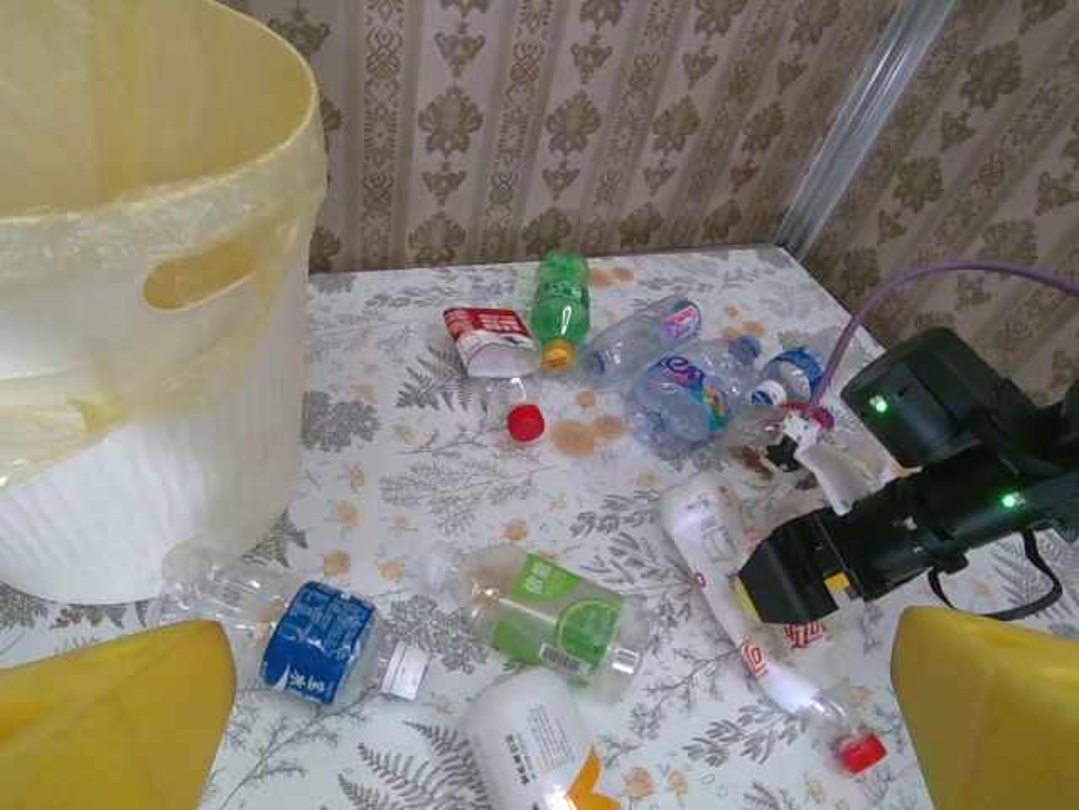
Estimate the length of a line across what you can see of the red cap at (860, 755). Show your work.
Real size ≈ 2.9 cm
Edge pixels: (845, 765), (881, 743)
Size in pixels = √((881 - 845)² + (765 - 743)²) = 42 px
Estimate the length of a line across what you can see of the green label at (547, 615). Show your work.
Real size ≈ 7.2 cm
Edge pixels: (506, 598), (608, 641)
Size in pixels = √((608 - 506)² + (641 - 598)²) = 111 px
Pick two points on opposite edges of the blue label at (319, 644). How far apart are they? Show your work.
Real size ≈ 4.8 cm
Edge pixels: (277, 626), (353, 659)
Size in pixels = √((353 - 277)² + (659 - 626)²) = 83 px
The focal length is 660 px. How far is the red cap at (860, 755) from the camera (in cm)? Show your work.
Depth = focal length × real size / size in pixels = 660 × 2.9 / 42 = 45.6 cm
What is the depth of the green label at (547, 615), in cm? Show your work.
Depth = focal length × real size / size in pixels = 660 × 7.2 / 111 = 42.8 cm
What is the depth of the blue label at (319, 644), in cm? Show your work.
Depth = focal length × real size / size in pixels = 660 × 4.8 / 83 = 38.2 cm
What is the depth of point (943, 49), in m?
0.777
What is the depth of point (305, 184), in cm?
30.1
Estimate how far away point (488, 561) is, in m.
0.449
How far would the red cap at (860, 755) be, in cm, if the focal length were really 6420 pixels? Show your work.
Depth = focal length × real size / size in pixels = 6420 × 2.9 / 42 = 443.3 cm
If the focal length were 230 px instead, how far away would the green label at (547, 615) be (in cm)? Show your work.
Depth = focal length × real size / size in pixels = 230 × 7.2 / 111 = 14.9 cm
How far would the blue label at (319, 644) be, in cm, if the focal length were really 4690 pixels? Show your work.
Depth = focal length × real size / size in pixels = 4690 × 4.8 / 83 = 271.2 cm
